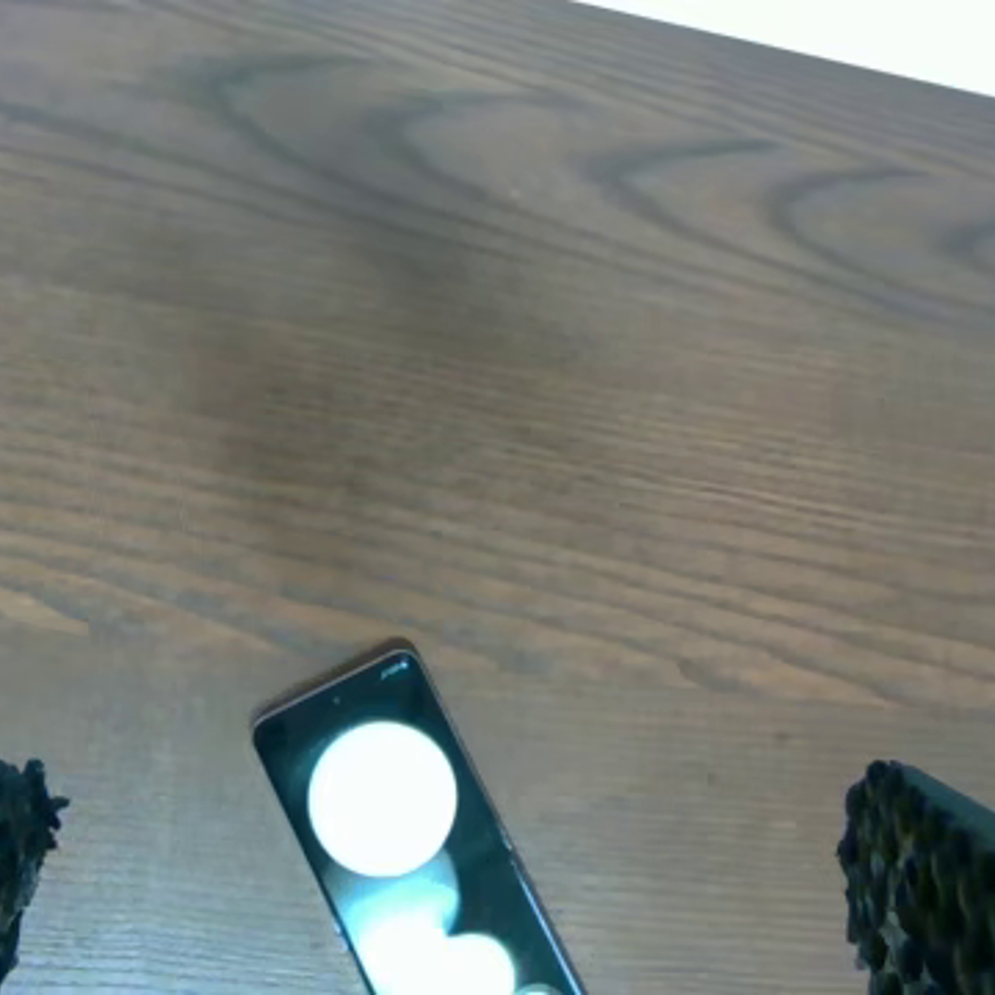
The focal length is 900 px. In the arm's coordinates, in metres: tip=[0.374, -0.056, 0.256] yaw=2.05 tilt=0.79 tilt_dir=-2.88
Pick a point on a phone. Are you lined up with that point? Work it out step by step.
Phone: pixel (421, 874)
Spot straight below the gripper: (299, 791)
Offset right in the picture ≈ 0.046 m
Offset up in the picture ≈ -0.030 m
Picture right, in the arm's axes = (cos(yaw), sin(yaw)) = (cos(2.05), sin(2.05)) = (-0.461, 0.887)
Picture up, in the arm's axes = (-sin(yaw), cos(yaw)) = (-0.887, -0.461)
Move = offset right * picture right + offset up * picture up = 0.046 * (-0.461, 0.887) + (-0.030) * (-0.887, -0.461) = (0.005, 0.055) m
Goal = tip + move = (0.374, -0.056) + (0.005, 0.055) = (0.379, -0.001) m
Distance to move = sqrt(0.005^2 + 0.055^2) = 0.055 m
Lined up (within 0.02 m)? 0.055 >= 0.02, so no
